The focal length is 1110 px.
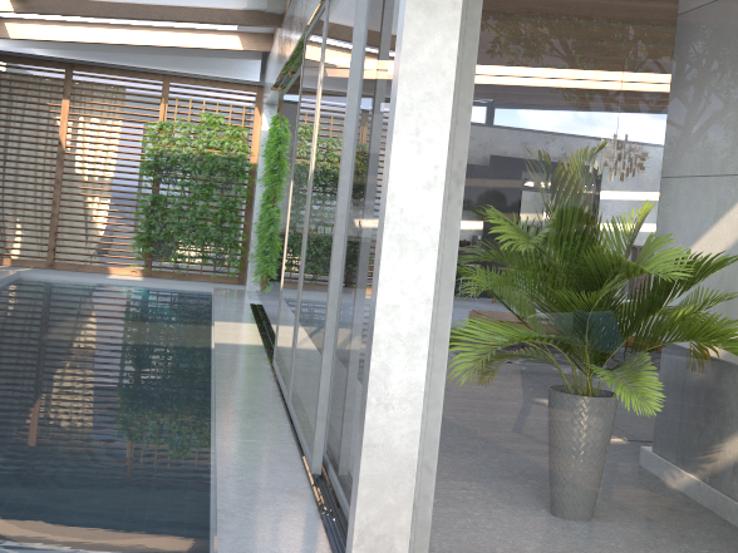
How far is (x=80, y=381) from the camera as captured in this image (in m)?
8.13

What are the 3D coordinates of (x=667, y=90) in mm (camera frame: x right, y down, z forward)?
(1146, -714, 4178)

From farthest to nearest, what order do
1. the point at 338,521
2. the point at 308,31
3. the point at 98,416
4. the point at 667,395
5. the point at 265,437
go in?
the point at 308,31 → the point at 98,416 → the point at 265,437 → the point at 338,521 → the point at 667,395

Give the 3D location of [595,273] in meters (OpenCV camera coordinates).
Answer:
(0.86, -0.01, 4.19)

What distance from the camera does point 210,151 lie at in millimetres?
17041

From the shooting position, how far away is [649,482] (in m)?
4.28

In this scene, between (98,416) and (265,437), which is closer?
(265,437)

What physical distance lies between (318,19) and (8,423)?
11.3ft

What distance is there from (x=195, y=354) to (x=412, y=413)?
6128 mm

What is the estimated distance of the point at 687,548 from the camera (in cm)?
432

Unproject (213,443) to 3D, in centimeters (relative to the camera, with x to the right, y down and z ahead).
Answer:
(-87, 95, 651)

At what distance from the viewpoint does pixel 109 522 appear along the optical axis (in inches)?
191

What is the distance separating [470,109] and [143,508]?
2373 mm

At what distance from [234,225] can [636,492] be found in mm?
13344

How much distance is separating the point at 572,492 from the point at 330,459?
175cm

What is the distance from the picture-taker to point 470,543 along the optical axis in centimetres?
420

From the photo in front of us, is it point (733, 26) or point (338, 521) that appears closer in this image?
point (733, 26)

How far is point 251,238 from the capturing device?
16.5 meters

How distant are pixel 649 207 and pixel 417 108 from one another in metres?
0.99

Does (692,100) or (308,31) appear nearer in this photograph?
(692,100)

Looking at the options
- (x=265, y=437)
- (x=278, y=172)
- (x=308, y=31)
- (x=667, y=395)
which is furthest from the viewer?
(x=278, y=172)

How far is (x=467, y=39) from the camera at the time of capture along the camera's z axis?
4.01 meters

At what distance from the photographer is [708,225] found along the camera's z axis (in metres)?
4.24
